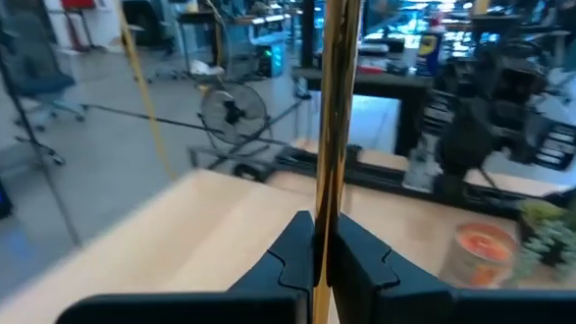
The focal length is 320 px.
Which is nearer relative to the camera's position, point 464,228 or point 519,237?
point 464,228

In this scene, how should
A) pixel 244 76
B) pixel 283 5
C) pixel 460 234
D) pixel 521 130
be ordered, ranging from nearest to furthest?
1. pixel 521 130
2. pixel 460 234
3. pixel 244 76
4. pixel 283 5

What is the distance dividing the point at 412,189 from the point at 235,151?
2.225 meters

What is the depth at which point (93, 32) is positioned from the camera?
4953mm

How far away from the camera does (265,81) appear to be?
4.720 m

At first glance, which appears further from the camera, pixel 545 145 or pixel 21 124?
pixel 21 124

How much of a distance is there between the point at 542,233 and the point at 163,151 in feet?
8.516

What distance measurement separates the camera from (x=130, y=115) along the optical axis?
3.481m

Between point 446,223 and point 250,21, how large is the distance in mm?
4733

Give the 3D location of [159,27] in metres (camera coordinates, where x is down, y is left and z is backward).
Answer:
(-2.068, 1.987, -4.886)

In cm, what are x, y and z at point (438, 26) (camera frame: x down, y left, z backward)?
(-37.3, -41.2, -87.3)

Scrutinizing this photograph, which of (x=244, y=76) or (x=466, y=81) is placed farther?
(x=244, y=76)

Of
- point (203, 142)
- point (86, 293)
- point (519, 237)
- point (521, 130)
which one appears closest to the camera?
point (86, 293)

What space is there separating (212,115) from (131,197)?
91.6 centimetres

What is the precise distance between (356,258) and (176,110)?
382.1 centimetres

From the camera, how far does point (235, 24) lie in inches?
178.04

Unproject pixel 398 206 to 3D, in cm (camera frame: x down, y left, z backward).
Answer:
(8.7, -21.6, -61.9)

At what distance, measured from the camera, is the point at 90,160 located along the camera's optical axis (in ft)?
8.489

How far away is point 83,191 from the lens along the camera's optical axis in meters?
2.175

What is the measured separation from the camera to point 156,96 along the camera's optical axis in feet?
13.371

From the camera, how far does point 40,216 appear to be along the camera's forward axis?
193.3 centimetres

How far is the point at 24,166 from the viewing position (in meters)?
2.503

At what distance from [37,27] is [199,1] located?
6.540ft
